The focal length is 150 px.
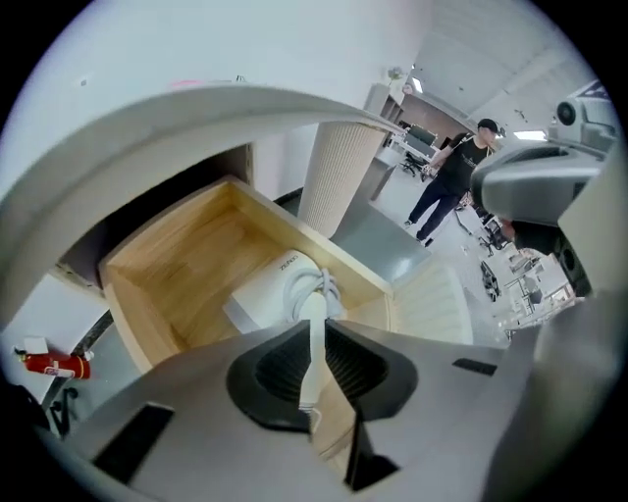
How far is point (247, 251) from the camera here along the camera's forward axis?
0.788ft

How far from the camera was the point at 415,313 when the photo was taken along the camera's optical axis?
12.5 cm

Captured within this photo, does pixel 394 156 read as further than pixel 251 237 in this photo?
Yes

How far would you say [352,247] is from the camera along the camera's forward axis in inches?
46.77

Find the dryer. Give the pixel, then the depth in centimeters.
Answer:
[276, 285], 16.0 centimeters

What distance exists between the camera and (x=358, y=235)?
4.211 feet

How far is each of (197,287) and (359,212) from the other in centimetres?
150.3

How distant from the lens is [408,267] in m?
1.266

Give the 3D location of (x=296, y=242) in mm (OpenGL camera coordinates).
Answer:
(-23, 9, -196)

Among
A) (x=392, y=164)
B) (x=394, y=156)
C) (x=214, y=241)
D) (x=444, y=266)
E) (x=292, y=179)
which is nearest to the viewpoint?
(x=444, y=266)

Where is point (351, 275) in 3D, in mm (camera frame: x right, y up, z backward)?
(46, -31, -175)

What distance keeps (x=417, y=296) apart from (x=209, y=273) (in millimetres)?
283

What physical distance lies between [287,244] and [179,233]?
0.519 ft

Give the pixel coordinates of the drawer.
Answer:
(146,295)

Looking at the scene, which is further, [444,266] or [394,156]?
[394,156]

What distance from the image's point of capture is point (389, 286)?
6.61 inches

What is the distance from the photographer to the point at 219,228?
0.751 feet

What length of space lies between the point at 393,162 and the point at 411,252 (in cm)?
95.0

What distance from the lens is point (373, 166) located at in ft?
4.065
